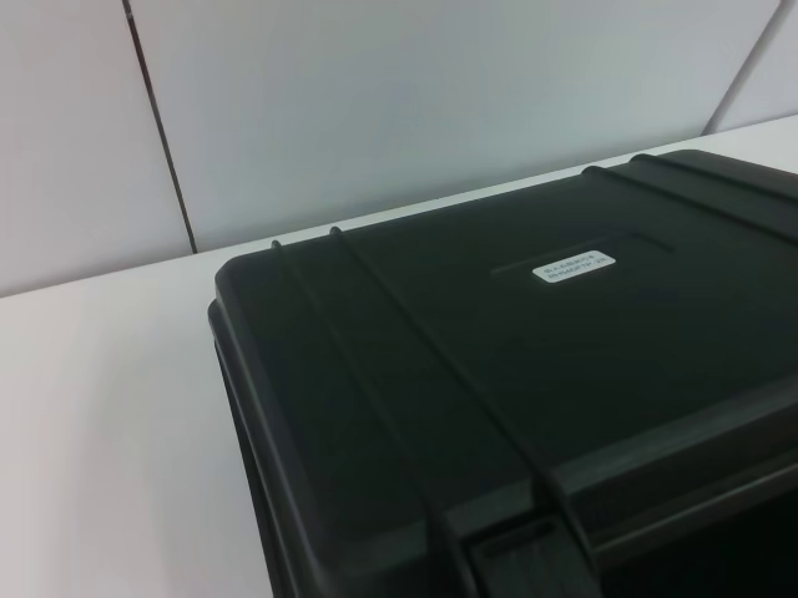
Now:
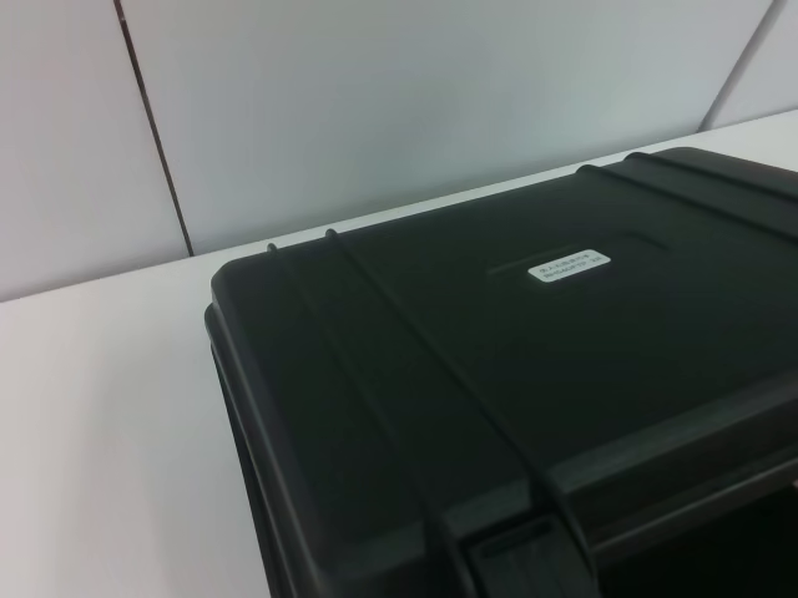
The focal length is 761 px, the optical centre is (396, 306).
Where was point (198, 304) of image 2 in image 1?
[202, 300]
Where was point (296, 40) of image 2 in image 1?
[302, 40]
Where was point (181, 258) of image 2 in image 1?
[185, 255]
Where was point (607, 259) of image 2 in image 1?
[612, 260]
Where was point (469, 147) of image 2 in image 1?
[473, 148]
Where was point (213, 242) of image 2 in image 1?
[217, 239]
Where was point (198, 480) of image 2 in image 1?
[200, 477]
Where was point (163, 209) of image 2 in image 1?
[168, 206]
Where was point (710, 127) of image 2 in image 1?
[714, 131]
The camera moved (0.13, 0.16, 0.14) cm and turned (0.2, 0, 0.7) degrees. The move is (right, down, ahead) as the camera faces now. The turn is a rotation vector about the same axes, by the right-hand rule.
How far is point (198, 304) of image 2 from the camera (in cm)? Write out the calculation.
In image 1: (202, 300)
Lens distortion: small
Without the rotation = (202, 300) rotated by (-0.2, 0, -0.7) degrees = (202, 305)
Parallax in x = 202 - 198 = 4 px, too small to triangulate
Depth by eye ~ 43.5 cm
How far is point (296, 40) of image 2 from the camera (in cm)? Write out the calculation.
In image 1: (302, 40)
Lens distortion: small
Without the rotation = (302, 40) rotated by (-0.2, 0, -0.7) degrees = (299, 44)
Parallax in y = 44 - 40 = 4 px, too small to triangulate
Depth by eye ~ 37.2 cm
